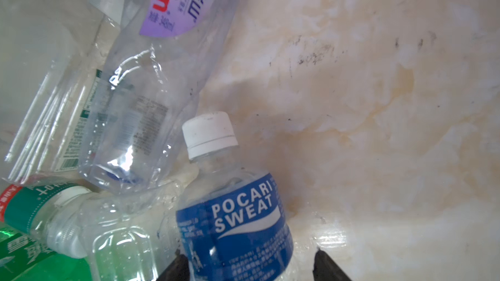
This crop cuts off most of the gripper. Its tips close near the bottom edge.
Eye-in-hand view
Prompt: How far in the gripper's pointing direction does the bottle seen at <229, 213> lie beyond the fingertips in cm? A rough figure will do. Format: JSON
Response: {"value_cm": 1}

Prompt: For a straight-on approach to the bottle seen at <229, 213>, what lateral and vertical repositioning does the gripper need first in cm? A rough figure will do. Format: JSON Count right and up as positive.
Response: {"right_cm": -1, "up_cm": 2}

